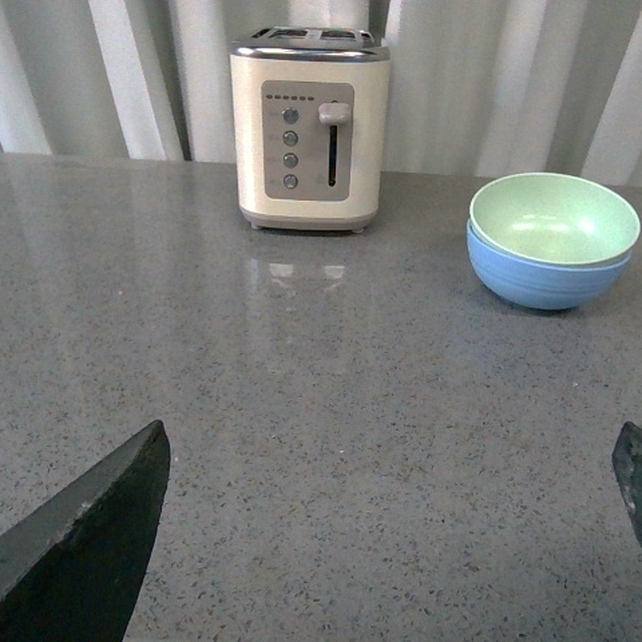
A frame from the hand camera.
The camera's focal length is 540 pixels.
Operator: how far is the cream toaster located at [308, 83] off the gripper centerline, left or right?
Robot: left: 3.4 cm
Operator: How far ahead along the tool axis is the cream toaster from the TCP?
Robot: around 44.5 cm
